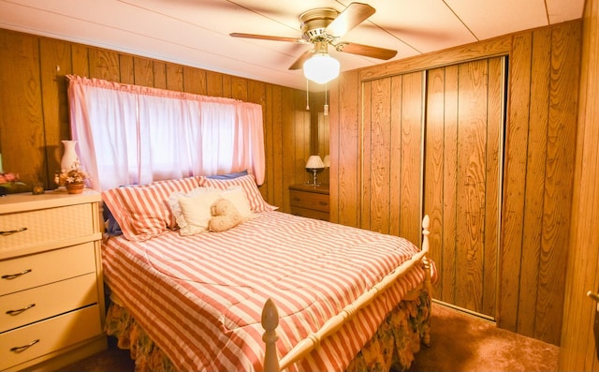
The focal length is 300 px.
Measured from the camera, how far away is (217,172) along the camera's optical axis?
3.18 m

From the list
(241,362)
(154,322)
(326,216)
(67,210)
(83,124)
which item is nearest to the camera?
(241,362)

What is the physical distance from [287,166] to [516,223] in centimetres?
249

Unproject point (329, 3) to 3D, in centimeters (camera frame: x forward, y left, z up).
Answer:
(168, -17, 101)

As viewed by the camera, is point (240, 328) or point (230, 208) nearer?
point (240, 328)

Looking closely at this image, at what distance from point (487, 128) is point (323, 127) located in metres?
2.14

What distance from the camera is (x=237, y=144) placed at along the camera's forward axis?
10.8 feet

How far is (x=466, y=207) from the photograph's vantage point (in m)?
2.53

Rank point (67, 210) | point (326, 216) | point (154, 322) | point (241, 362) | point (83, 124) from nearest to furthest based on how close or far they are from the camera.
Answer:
point (241, 362)
point (154, 322)
point (67, 210)
point (83, 124)
point (326, 216)

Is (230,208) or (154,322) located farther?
(230,208)

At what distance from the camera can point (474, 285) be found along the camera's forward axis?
2510 millimetres

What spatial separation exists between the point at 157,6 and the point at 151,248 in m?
1.44

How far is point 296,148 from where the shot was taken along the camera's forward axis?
4.04 meters

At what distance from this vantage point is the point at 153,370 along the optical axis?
157cm

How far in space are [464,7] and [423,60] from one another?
2.86 feet

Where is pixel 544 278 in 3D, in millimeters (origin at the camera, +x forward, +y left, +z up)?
(2145, -1725, -653)

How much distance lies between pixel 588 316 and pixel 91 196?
250 cm

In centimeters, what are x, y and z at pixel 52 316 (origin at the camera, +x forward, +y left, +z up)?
(185, 150, -79)

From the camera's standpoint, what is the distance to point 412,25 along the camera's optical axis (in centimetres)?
200

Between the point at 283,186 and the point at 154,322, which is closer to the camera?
the point at 154,322

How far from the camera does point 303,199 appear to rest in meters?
3.82

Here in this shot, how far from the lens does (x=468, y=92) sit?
247cm

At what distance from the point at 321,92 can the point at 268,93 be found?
83cm
